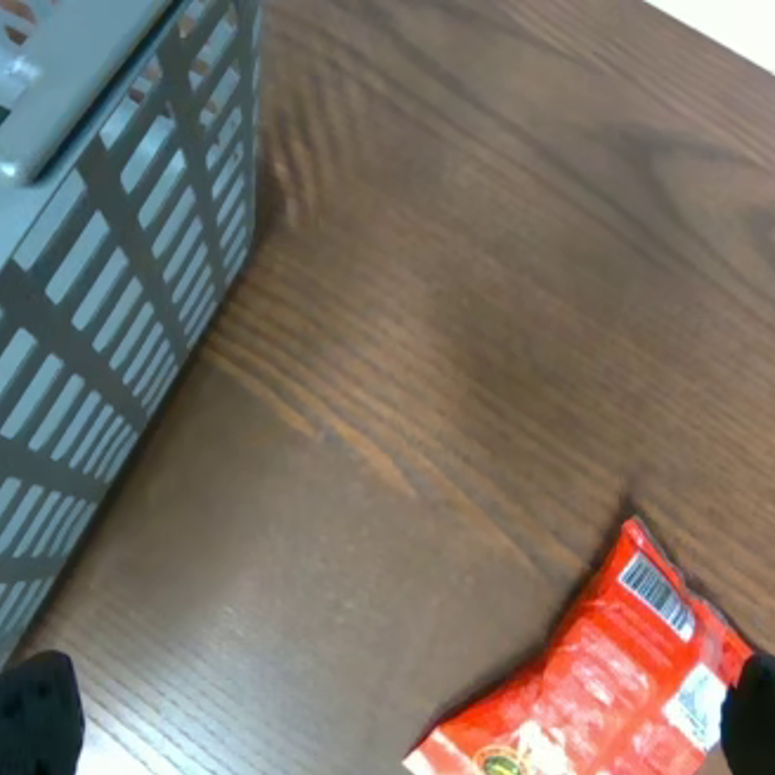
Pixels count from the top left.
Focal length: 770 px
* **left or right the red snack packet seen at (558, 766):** right
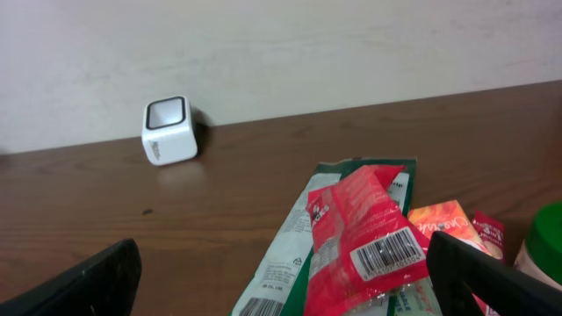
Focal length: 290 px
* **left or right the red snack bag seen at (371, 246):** right
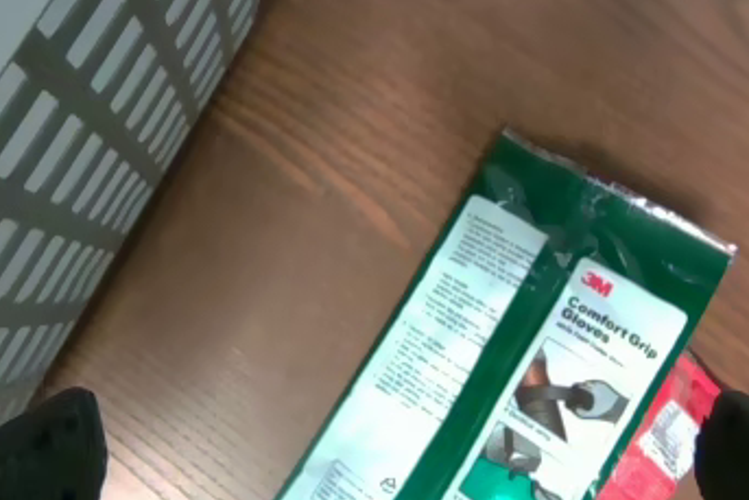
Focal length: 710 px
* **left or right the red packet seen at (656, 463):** right
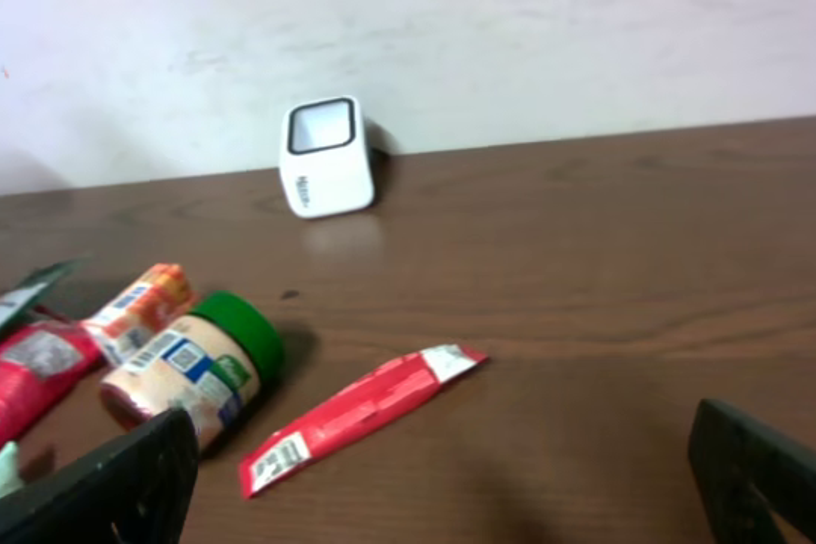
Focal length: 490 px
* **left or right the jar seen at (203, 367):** left
